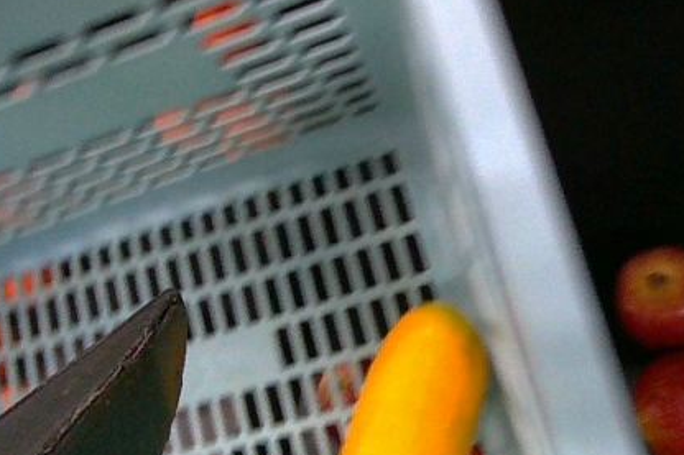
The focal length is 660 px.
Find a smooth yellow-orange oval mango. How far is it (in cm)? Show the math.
Pixel: (405, 452)
Edges: (353, 413), (469, 450)
Size in pixels = sqrt((469 - 353)^2 + (450 - 413)^2) = 122 px
Real size ≈ 5.5 cm
Depth = focal length * real size / size in pixels = 660 * 5.5 / 122 = 29.8 cm
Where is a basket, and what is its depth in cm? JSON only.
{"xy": [232, 86], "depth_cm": 28.1}
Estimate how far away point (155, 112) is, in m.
0.284
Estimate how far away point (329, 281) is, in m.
0.359
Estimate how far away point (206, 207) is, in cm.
37.6
